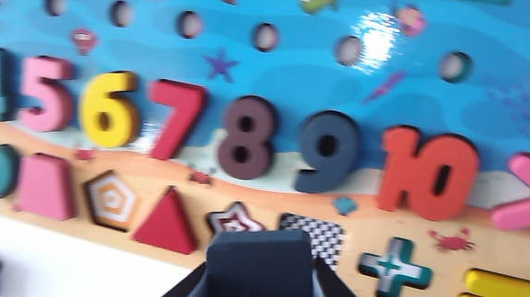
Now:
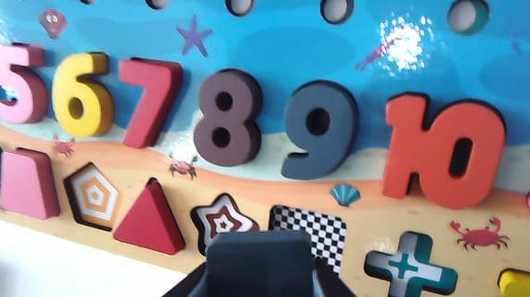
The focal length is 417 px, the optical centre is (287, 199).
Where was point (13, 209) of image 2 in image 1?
[30, 209]
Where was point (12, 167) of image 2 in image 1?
[32, 171]
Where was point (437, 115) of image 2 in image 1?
[425, 145]
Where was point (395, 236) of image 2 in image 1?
[384, 241]
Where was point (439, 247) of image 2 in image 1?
[419, 251]
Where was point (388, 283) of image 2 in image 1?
[375, 280]
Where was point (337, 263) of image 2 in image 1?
[334, 263]
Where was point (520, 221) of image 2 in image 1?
[484, 231]
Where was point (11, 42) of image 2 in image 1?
[39, 55]
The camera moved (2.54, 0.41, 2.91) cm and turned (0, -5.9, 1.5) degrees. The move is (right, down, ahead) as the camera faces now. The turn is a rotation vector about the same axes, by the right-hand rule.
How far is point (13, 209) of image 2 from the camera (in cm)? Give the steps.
Same point in image 1: (30, 209)
Lens distortion: small
Corrected for the turn = (30, 209) rotated by (0, 5.9, -1.5) degrees = (86, 214)
Shift in x = 86 - 13 = 73 px
Pixels from centre = 86 - 287 = -201 px
Depth = (focal length * move right - pixels from centre * move ahead) / shift = (417 * 2.54 - (-201) * 2.91) / 73 = (1059.18 - (-584.91)) / 73 = 1644.09 / 73 = 22.5 cm
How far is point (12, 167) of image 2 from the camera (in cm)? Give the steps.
Same point in image 1: (32, 171)
Lens distortion: small
Corrected for the turn = (32, 171) rotated by (0, 5.9, -1.5) degrees = (87, 178)
Shift in x = 87 - 12 = 75 px
Pixels from centre = 87 - 287 = -200 px
Depth = (focal length * move right - pixels from centre * move ahead) / shift = (417 * 2.54 - (-200) * 2.91) / 75 = (1059.18 - (-582)) / 75 = 1641.18 / 75 = 21.9 cm
